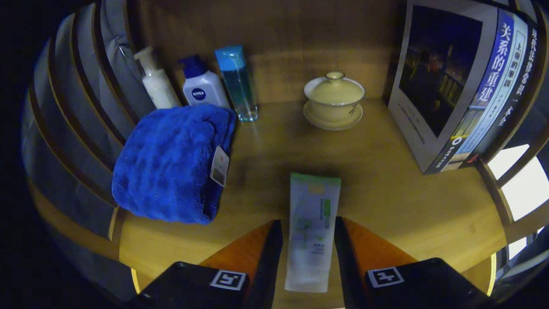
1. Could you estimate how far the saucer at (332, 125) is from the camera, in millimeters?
258 millimeters
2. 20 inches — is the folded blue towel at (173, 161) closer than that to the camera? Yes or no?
yes
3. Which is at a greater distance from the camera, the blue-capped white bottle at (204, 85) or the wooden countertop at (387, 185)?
the blue-capped white bottle
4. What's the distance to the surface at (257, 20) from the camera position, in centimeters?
22.4 centimeters
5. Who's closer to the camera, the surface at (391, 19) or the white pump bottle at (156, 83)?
the surface at (391, 19)
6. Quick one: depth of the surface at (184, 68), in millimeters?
251 millimeters
